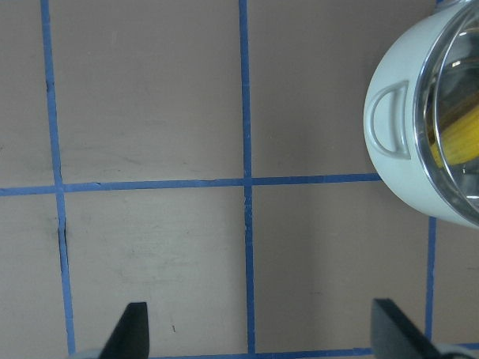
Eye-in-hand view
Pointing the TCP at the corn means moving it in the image up.
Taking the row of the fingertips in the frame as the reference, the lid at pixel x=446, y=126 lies above it.
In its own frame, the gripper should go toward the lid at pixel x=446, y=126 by 22.8 cm to the right and 8.7 cm up.
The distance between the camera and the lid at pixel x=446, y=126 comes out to 40.3 cm.
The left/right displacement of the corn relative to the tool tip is 23.2 cm to the right.
